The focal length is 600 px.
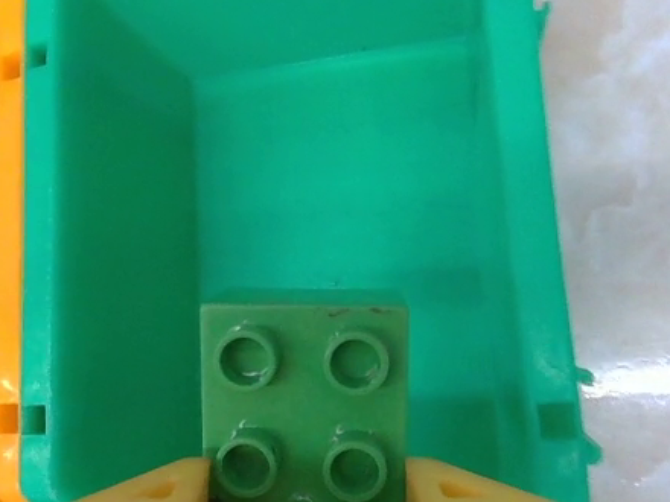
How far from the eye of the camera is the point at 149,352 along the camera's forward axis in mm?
174

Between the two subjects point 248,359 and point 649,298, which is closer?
point 248,359

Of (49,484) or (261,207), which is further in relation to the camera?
(261,207)

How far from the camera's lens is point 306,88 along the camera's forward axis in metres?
0.211

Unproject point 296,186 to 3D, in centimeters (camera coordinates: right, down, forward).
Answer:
(-1.4, -2.2, 20.8)

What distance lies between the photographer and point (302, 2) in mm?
173

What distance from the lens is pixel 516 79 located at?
121 millimetres

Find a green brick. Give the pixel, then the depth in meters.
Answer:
(306, 352), 0.088 meters

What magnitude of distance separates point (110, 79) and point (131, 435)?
100mm

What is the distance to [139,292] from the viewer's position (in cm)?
17.1

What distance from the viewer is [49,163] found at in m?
0.142

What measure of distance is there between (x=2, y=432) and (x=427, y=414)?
12.0cm

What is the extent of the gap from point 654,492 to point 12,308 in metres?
0.182

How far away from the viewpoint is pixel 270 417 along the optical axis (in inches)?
3.47

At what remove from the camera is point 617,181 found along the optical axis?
0.616 ft

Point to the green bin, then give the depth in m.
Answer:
(332, 152), 0.206 m

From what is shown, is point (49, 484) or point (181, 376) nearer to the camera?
point (49, 484)

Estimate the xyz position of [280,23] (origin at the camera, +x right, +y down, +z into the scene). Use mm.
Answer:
(-17, -70, 185)

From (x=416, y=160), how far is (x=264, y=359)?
4.94 inches
